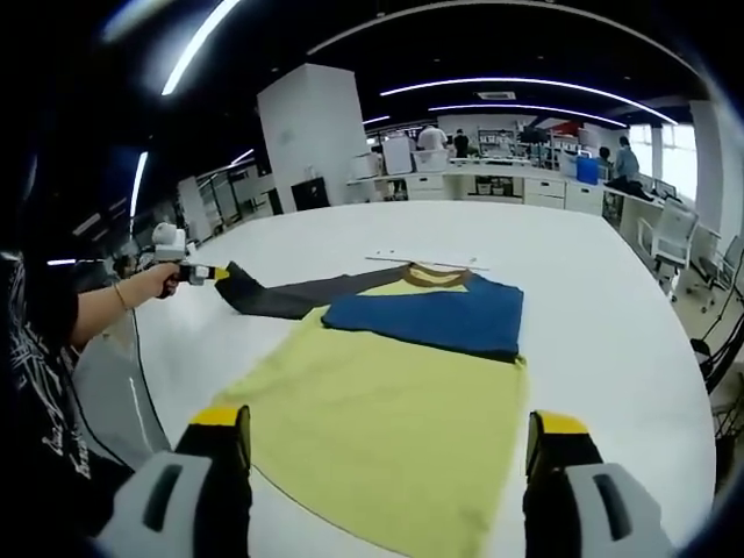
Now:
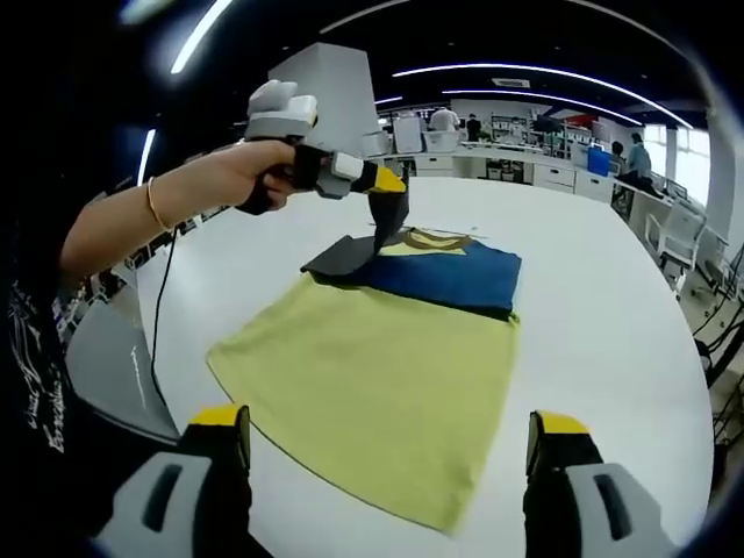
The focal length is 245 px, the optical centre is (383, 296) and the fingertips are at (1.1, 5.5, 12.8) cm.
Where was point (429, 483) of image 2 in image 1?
[445, 529]
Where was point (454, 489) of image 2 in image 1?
[469, 533]
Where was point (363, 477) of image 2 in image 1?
[378, 525]
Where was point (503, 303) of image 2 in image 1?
[510, 346]
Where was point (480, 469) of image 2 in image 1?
[494, 512]
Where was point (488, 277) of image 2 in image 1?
[493, 316]
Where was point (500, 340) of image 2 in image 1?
[508, 384]
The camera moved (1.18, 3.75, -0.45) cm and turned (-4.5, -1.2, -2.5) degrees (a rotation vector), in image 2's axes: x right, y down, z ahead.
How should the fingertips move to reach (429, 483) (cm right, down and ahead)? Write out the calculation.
Same point in image 1: (445, 529)
Lens distortion: too large to triangulate
Depth by eye ~ 14.5 cm
Right of the camera ~ 3.5 cm
Down from the camera ~ 14.2 cm
From the fingertips = (right, down, depth) - fingertips = (3.5, 14.2, 14.5) - (1.1, 5.5, 12.8) = (2.4, 8.7, 1.7) cm
Would closing now pinch that exact spot? no
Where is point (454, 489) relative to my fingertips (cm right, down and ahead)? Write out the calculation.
Same point in image 1: (469, 533)
Lens distortion: too large to triangulate
Depth by eye ~ 13.7 cm
Right of the camera ~ 5.3 cm
Down from the camera ~ 14.6 cm
From the fingertips = (right, down, depth) - fingertips = (5.3, 14.6, 13.7) - (1.1, 5.5, 12.8) = (4.2, 9.1, 0.9) cm
Would closing now pinch that exact spot? no
